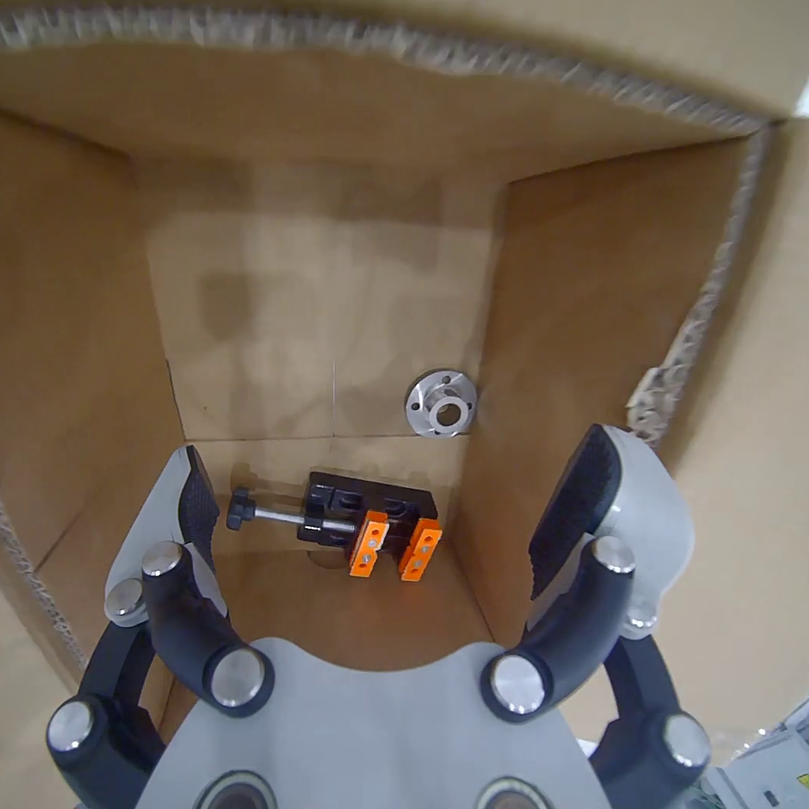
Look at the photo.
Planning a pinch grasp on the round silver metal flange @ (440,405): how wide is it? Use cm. ~5.0 cm
